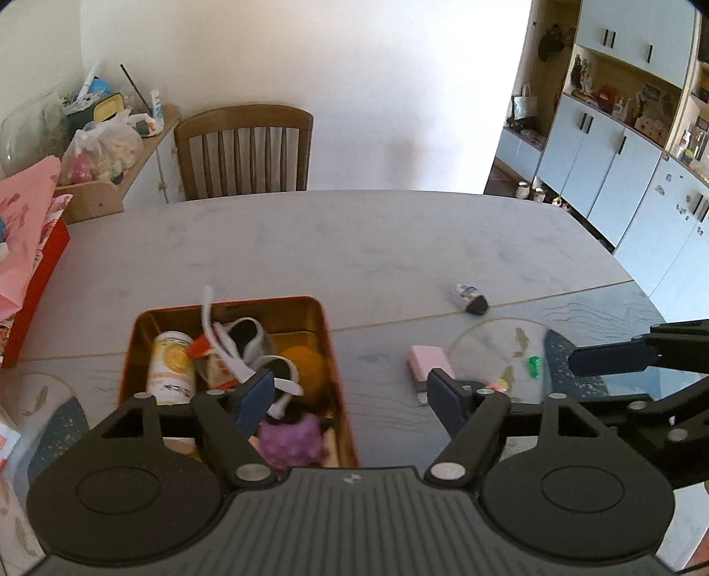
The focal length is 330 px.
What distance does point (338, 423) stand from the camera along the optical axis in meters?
0.24

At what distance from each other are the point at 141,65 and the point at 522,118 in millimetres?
3035

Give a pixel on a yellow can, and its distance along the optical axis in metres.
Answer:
(173, 367), 0.247 metres

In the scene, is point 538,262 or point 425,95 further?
point 425,95

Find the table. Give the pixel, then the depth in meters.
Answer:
(399, 247), 0.476 meters

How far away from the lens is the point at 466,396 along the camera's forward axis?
109mm

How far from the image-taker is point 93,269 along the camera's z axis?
383 millimetres

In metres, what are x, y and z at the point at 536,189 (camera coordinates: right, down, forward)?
(1.549, -0.885, 2.360)

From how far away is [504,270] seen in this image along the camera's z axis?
1.537ft

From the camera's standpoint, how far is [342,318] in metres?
0.37

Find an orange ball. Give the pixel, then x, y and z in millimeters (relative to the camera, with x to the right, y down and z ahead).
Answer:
(309,367), at (-33, 58, 258)

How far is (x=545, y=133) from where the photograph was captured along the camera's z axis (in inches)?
93.18

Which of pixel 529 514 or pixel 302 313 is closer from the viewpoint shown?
pixel 529 514

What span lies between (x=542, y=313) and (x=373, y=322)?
246 mm

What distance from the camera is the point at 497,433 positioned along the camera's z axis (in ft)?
0.26

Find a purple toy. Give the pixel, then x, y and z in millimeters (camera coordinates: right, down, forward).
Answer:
(290,438), at (-43, 101, 217)

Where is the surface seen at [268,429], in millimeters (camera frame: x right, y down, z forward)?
(-60, 98, 223)

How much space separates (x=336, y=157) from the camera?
3.840ft

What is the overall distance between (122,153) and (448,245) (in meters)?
0.67

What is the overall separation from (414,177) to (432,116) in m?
0.28

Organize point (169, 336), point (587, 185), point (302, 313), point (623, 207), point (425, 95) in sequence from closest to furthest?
point (169, 336), point (302, 313), point (425, 95), point (623, 207), point (587, 185)
